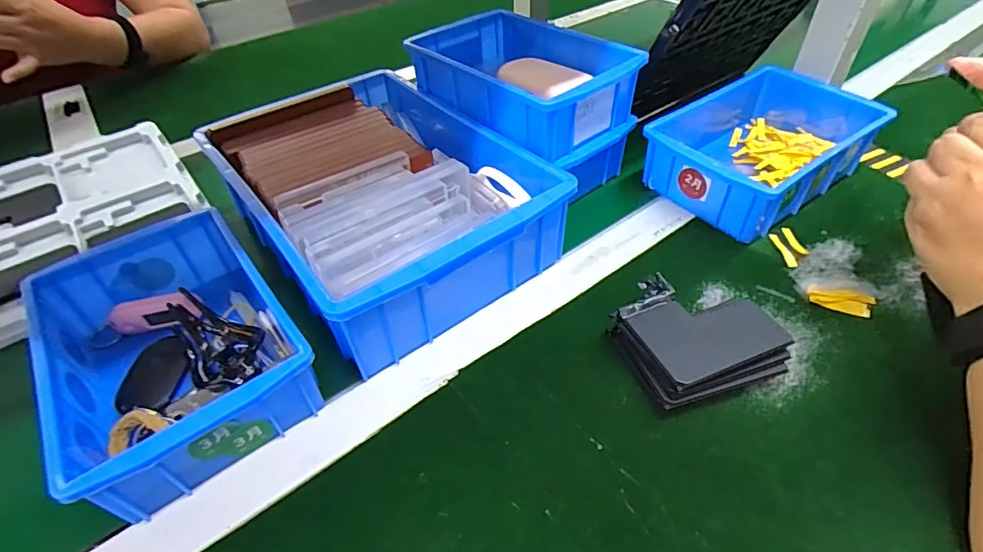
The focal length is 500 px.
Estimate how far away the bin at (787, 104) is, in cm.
48.8
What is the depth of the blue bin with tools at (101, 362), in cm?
34.0
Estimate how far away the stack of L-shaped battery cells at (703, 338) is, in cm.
34.5
